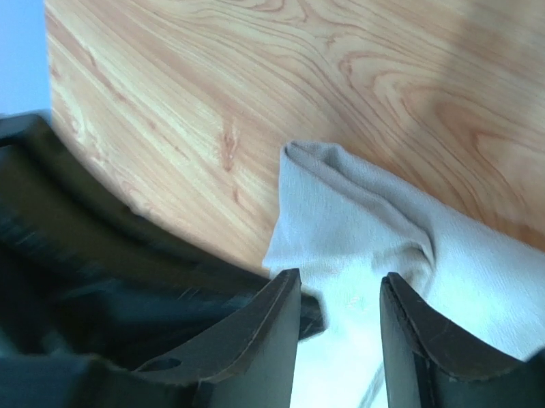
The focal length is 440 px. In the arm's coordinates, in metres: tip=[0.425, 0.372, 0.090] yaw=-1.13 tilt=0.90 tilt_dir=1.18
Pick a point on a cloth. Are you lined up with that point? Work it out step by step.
Cloth: at (361, 227)
Where the gripper would land if lowered straight down: (421, 242)
Gap right in the picture ≈ -0.028 m
Gap up in the picture ≈ 0.003 m
Picture right, in the arm's axes = (cos(yaw), sin(yaw)) = (cos(-1.13), sin(-1.13)) = (0.427, -0.904)
Picture up, in the arm's axes = (-sin(yaw), cos(yaw)) = (0.904, 0.427)
Move = gap right × picture right + gap up × picture up = -0.028 × (0.427, -0.904) + 0.003 × (0.904, 0.427) = (-0.009, 0.027) m
Goal = tip + move = (0.425, 0.372) + (-0.009, 0.027) = (0.416, 0.399) m
Distance to move = √((-0.009)² + 0.027²) = 0.028 m
Lined up (within 0.02 m)? 0.028 ≥ 0.02, so no
